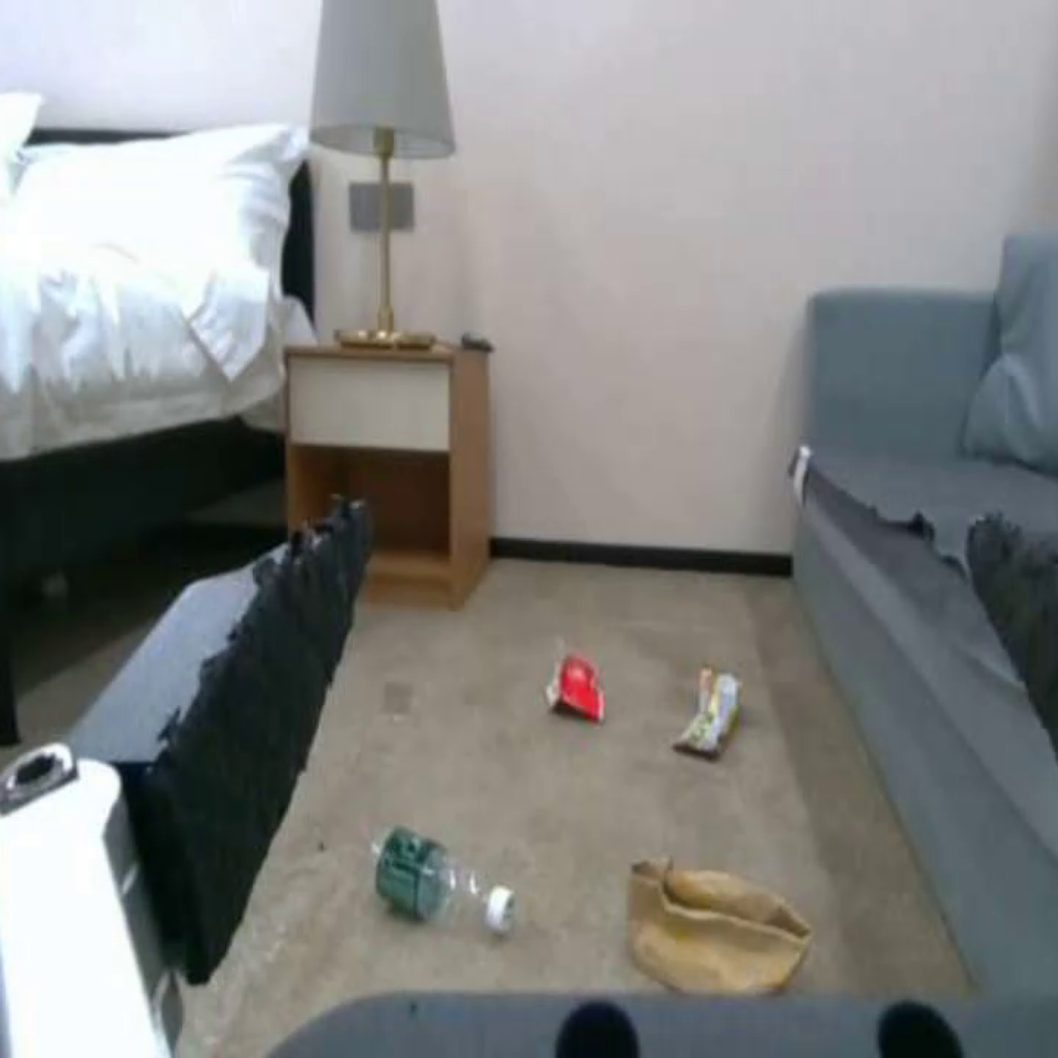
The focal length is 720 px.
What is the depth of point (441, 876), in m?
0.81
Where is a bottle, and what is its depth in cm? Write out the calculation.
Position in the image: (422, 883)
Edge pixels: (372, 854), (511, 923)
Size in pixels = √((511 − 372)² + (923 − 854)²) = 155 px
True size ≈ 16.5 cm
Depth = focal length × true size ÷ size in pixels = 720 × 16.5 ÷ 155 = 76.6 cm
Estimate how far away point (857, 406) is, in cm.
172.9
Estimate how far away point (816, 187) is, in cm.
183.7
